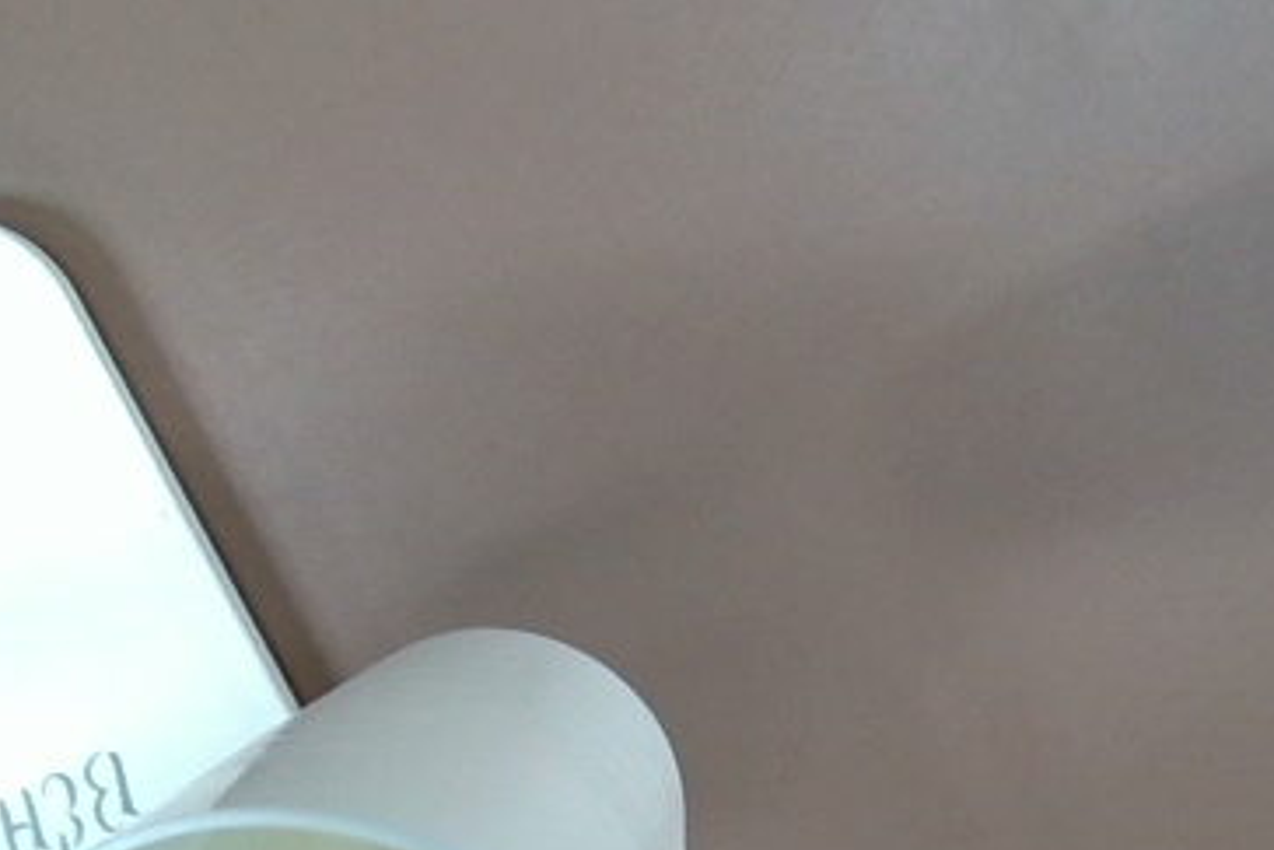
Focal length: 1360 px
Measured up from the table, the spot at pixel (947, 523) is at 0 mm.
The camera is 340 mm above the table.
